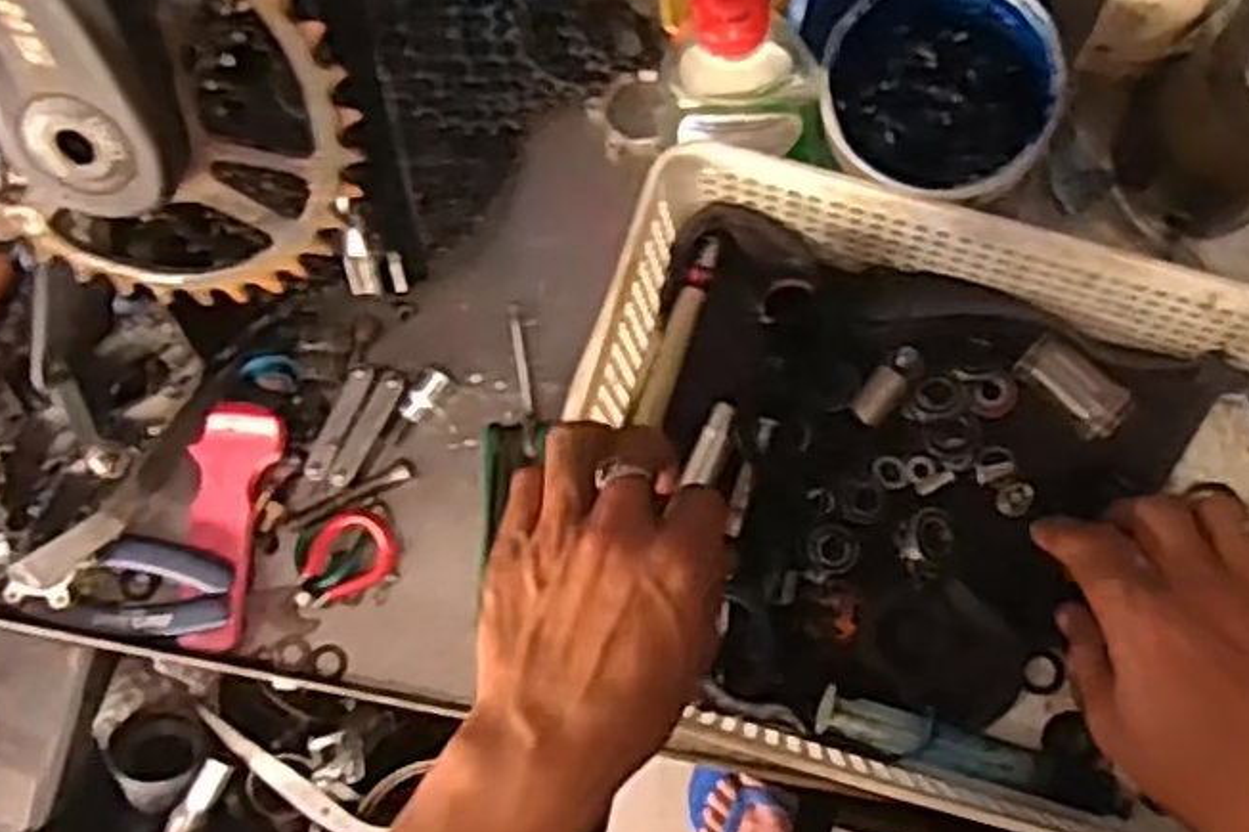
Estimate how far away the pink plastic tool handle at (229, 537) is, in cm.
57.2
